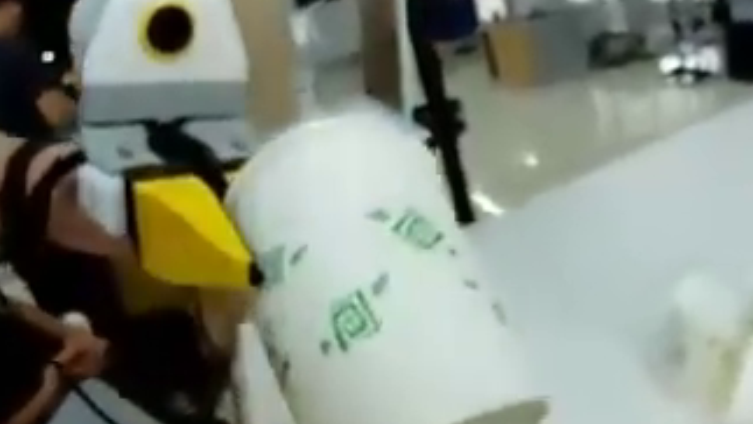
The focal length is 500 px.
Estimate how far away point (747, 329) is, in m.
0.287
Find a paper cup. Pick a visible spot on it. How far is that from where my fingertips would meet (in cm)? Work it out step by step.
Where the fingertips would meet: pixel (447, 421), depth ≈ 12.8 cm
Paper cup: pixel (392, 350), depth ≈ 9.8 cm
Forward = object depth - fingertip depth = 9.8 - 12.8 = -3.0 cm
Right of the fingertips ≈ -1.4 cm
Down from the fingertips ≈ -2.9 cm
Straight-line distance = √(forward² + right² + down²) = √((-3.0)² + (-1.4)² + (-2.9)²) = 4.4 cm
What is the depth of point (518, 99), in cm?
493.8
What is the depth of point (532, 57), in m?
5.041
